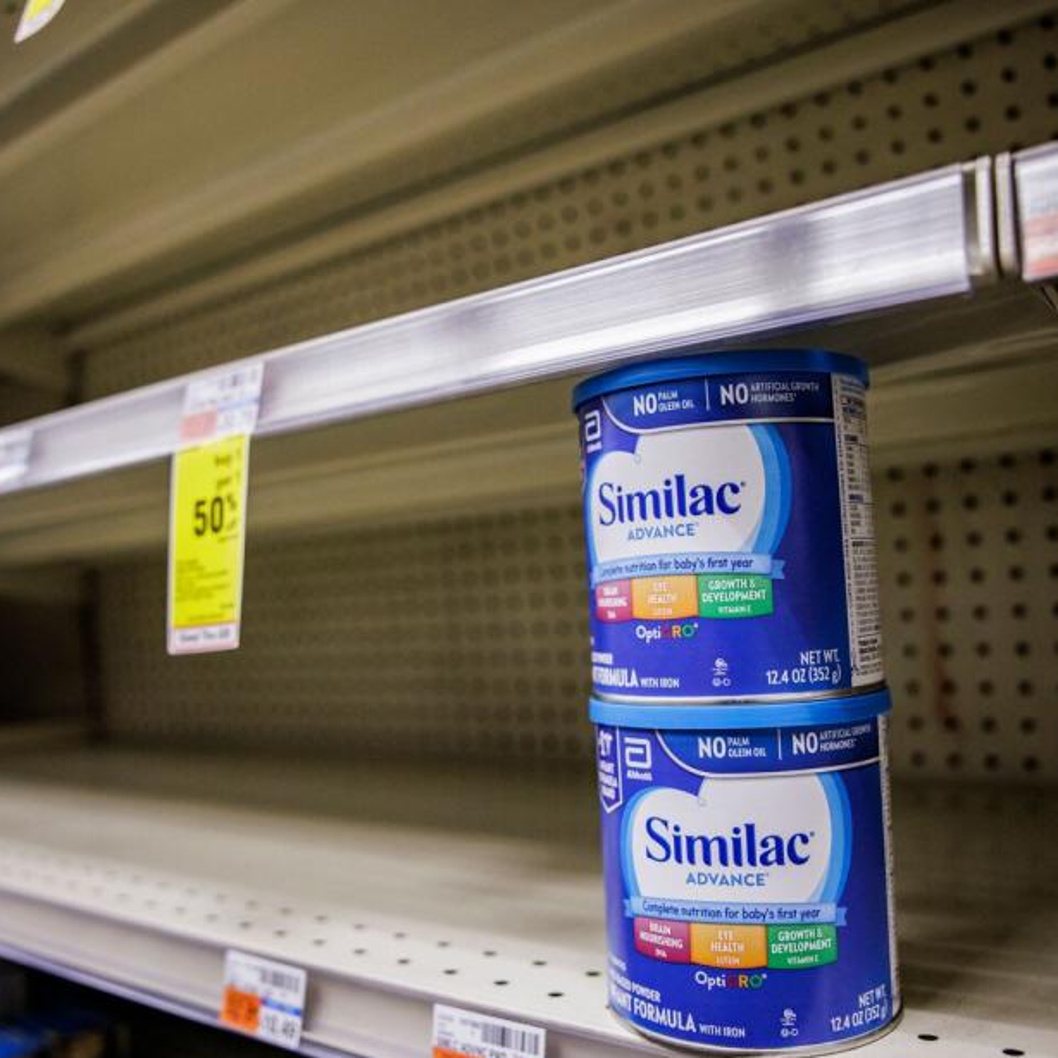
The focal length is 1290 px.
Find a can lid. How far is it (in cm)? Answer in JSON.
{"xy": [719, 369], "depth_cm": 46.1}
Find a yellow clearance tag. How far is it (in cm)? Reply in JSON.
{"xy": [209, 510], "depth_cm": 62.8}
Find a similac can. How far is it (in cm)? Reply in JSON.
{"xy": [750, 872], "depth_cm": 45.4}
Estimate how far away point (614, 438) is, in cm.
48.0
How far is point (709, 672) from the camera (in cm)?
45.9
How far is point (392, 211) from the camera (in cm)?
105.5
